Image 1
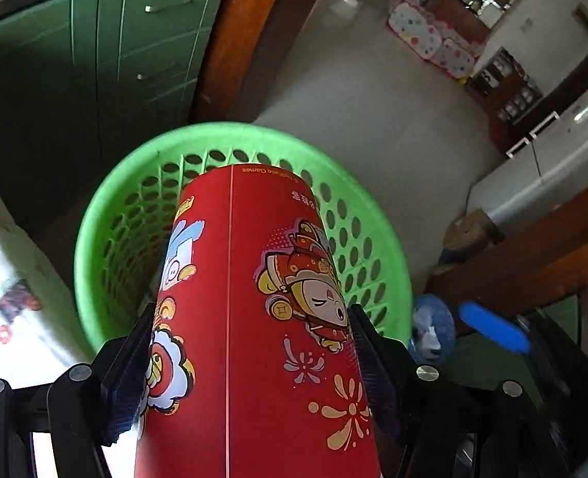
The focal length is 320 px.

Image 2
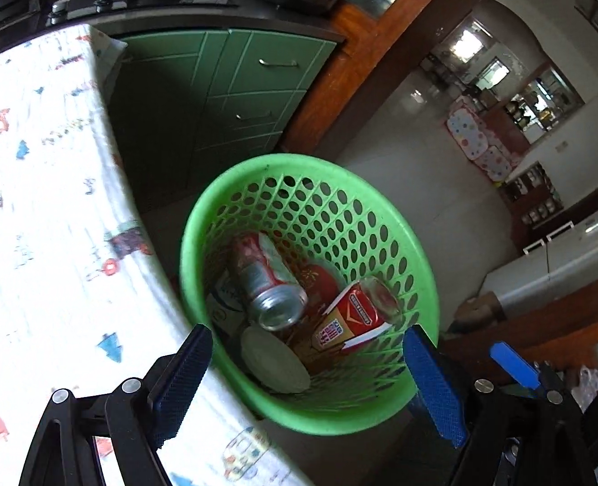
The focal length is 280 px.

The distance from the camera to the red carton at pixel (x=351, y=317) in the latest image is 29.1 centimetres.
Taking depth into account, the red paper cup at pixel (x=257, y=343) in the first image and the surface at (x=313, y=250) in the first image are 3.5 centimetres apart.
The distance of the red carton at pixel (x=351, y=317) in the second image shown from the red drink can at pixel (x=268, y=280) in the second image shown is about 9.8 centimetres.
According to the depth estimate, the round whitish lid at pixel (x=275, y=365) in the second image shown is 26.9 centimetres from the camera.
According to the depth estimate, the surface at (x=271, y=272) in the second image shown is 28.8 centimetres from the camera.
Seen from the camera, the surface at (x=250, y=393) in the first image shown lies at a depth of 6.5 centimetres.
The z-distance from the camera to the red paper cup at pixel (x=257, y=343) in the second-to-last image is 7.1 centimetres.
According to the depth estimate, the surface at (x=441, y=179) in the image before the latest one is 189.1 centimetres from the camera.
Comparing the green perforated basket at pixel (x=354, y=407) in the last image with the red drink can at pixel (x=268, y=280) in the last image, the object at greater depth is the red drink can.
